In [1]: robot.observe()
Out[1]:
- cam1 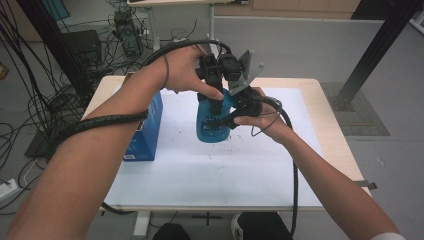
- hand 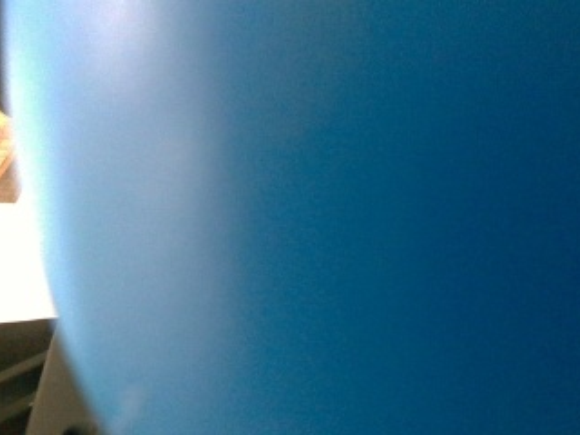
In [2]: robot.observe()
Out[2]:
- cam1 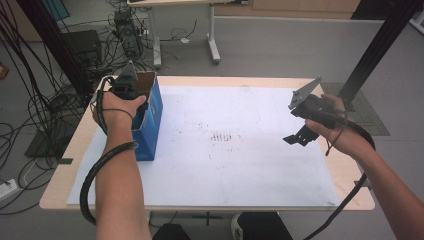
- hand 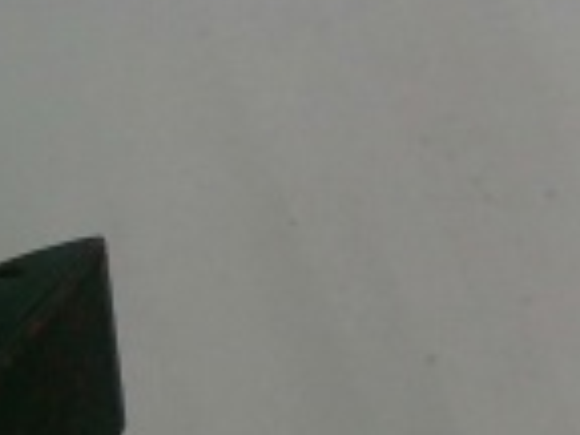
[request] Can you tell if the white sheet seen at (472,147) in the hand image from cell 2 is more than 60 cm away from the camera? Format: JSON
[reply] {"value": false}
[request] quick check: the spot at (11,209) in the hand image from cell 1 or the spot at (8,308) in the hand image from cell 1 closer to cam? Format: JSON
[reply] {"value": "spot at (8,308) in the hand image from cell 1"}
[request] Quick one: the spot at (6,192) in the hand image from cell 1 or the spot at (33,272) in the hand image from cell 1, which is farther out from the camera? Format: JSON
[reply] {"value": "spot at (6,192) in the hand image from cell 1"}
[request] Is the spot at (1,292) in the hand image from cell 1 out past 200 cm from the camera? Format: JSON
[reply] {"value": false}
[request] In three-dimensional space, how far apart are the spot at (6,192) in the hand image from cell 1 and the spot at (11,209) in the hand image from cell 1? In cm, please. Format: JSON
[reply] {"value_cm": 5.7}
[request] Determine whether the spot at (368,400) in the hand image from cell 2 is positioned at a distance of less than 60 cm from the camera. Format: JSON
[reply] {"value": true}
